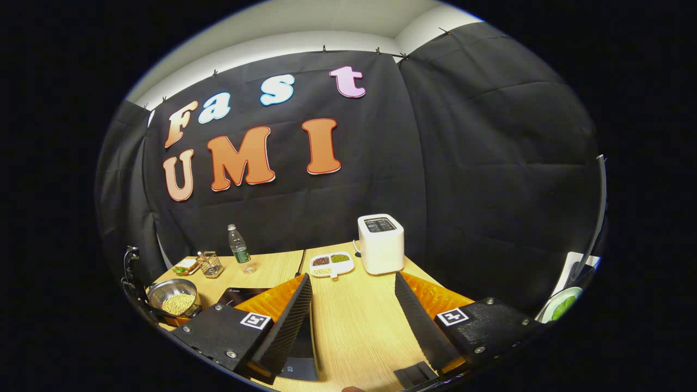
Q1. How far is point (242, 267) from point (346, 283) in millimetres? Number only.
A1. 421

Q2. hey which is further back, point (242, 267) or point (220, 210)
A2. point (220, 210)

Q3. i need the depth for point (387, 125)
(Unit: millimetres) Number only.
A3. 870

Q4. does point (493, 249) sit closer to the lens than point (450, 172) does
A4. Yes.

Q5. Distance of point (346, 283) from the lens in millimetres? Number only.
A5. 467

Q6. I want to know how far point (303, 190) is from the camera. (Unit: millimetres) Number only.
A6. 821

